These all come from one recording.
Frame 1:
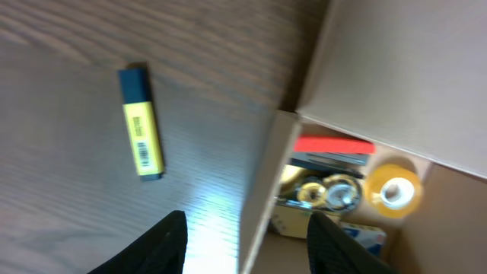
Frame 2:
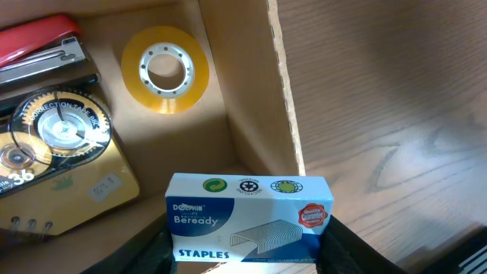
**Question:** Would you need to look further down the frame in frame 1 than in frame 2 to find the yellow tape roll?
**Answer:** Yes.

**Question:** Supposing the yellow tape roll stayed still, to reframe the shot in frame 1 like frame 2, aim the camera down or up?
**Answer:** Down.

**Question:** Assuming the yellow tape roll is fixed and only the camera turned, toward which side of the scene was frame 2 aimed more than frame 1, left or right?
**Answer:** Right.

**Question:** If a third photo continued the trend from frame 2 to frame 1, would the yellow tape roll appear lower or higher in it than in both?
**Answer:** Lower.

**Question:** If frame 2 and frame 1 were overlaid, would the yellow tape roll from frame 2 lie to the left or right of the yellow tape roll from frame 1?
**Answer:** Left.

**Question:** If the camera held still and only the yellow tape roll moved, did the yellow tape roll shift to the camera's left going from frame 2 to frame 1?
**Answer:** No.

